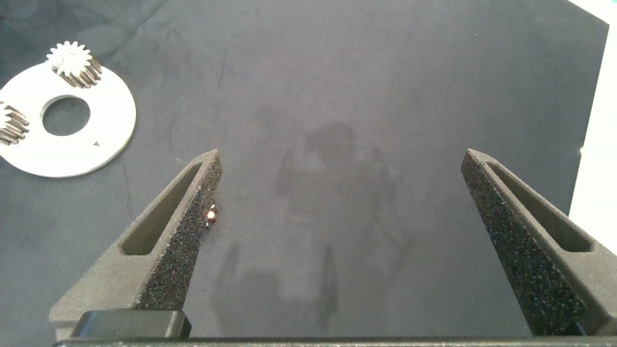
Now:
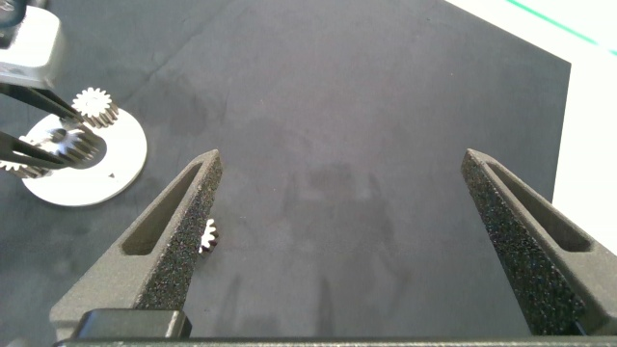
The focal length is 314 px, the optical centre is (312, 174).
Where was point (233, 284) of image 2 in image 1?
[234, 263]
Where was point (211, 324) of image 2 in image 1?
[210, 302]
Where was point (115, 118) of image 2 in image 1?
[97, 77]
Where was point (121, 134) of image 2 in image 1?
[106, 97]
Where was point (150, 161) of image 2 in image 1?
[140, 127]
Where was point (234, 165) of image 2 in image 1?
[234, 133]
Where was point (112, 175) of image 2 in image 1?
[97, 144]
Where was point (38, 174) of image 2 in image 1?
[12, 141]
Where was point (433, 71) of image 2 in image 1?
[456, 31]
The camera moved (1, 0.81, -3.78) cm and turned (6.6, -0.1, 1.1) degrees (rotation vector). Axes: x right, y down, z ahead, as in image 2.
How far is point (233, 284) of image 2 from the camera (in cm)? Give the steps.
In image 1: (234, 263)
Lens distortion: small
Without the rotation = (234, 263) rotated by (-6.6, 0.1, -1.1) degrees = (234, 305)
Parallax in y = 305 − 284 = 21 px
Pixels from centre = 305 − 174 = 131 px
Depth = (focal length × move down − pixels from centre × move ahead) ÷ parallax = (314 × 0.81 − 131 × (-3.78)) ÷ 21 = (254.34 − (-495.18)) ÷ 21 = 749.52 ÷ 21 = 35.7 cm
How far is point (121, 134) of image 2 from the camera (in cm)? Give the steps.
In image 1: (106, 97)
Lens distortion: small
Without the rotation = (106, 97) rotated by (-6.6, 0.1, -1.1) degrees = (110, 138)
Parallax in x = 110 − 121 = -11 px
Pixels from centre = 110 − 312 = -202 px
Depth = (focal length × move right − pixels from centre × move ahead) ÷ parallax = (314 × 1 − (-202) × (-3.78)) ÷ (-11) = (314 − 763.56) ÷ (-11) = -449.56 ÷ (-11) = 40.9 cm
